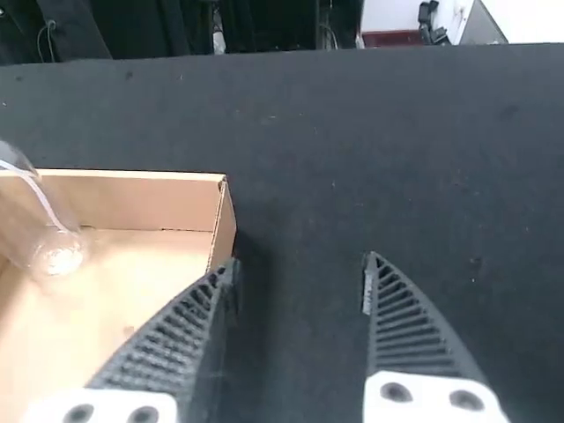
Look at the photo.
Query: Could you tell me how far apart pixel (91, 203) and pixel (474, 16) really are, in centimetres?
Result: That's roughly 88.7 centimetres.
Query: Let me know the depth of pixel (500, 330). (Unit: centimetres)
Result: 22.7 centimetres from the camera.
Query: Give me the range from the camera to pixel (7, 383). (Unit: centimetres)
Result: Its depth is about 21.9 centimetres.
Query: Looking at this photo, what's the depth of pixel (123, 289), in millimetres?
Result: Approximately 252 millimetres.
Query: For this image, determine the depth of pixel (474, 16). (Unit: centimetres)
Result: The depth is 84.7 centimetres.
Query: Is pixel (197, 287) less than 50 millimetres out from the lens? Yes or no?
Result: no
